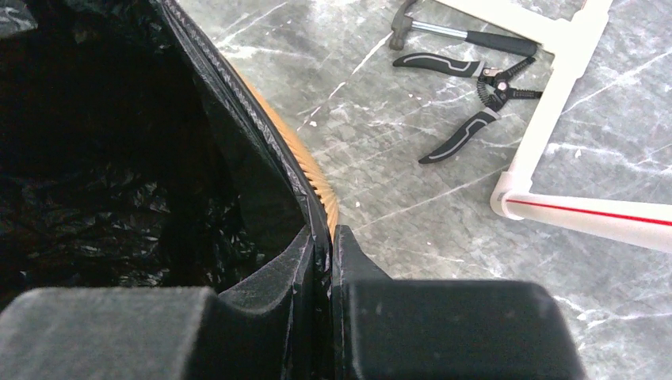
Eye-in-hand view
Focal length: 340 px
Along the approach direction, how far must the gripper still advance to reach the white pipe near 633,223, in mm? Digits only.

25

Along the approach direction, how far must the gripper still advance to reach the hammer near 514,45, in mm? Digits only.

299

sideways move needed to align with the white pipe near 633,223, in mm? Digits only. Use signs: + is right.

166

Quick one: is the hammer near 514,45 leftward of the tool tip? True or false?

False

